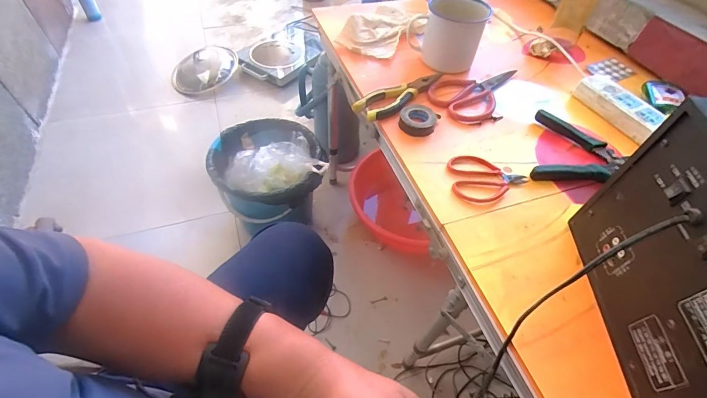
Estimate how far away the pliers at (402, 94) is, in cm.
58.0
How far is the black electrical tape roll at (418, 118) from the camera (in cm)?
53.6
